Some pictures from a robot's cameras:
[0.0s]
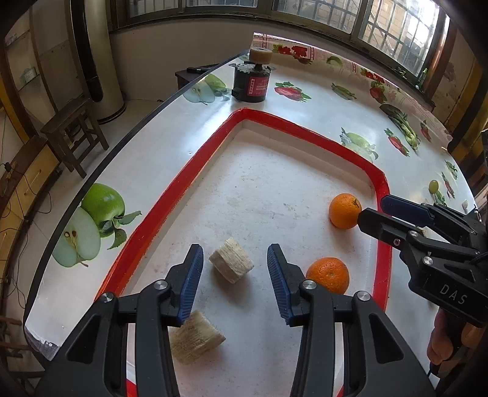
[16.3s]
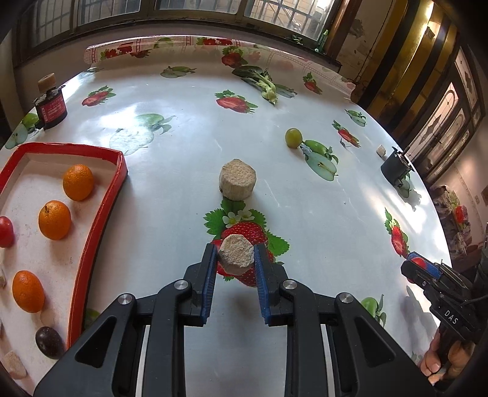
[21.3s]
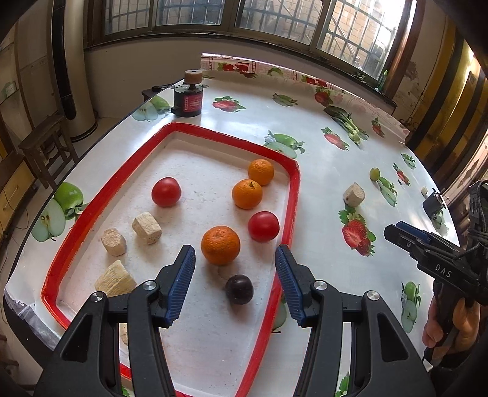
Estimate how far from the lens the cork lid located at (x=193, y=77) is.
Approximately 11.0 inches
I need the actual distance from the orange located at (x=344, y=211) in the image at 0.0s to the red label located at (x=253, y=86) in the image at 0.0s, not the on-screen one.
Approximately 8.8 inches
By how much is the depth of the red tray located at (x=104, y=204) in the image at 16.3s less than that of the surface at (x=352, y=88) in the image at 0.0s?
11.1 inches
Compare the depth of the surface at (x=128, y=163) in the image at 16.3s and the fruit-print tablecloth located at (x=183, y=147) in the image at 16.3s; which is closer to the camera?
The surface at (x=128, y=163) in the image at 16.3s
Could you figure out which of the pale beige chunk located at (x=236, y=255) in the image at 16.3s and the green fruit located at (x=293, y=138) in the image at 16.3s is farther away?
The green fruit
